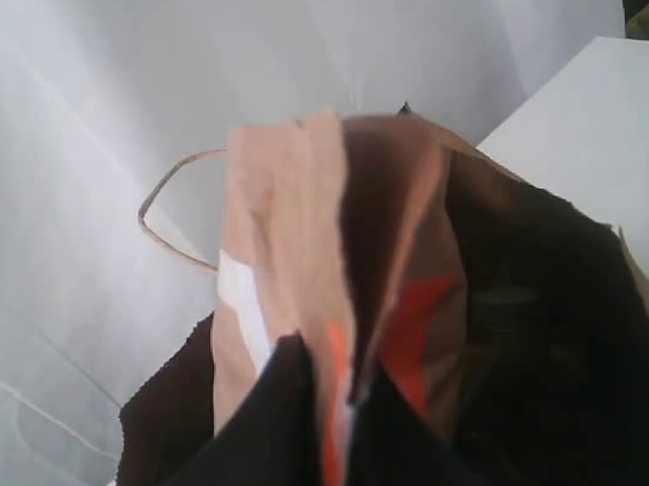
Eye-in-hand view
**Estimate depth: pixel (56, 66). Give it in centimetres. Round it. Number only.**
49

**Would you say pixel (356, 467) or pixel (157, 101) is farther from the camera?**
pixel (157, 101)

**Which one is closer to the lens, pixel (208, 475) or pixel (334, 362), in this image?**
pixel (208, 475)

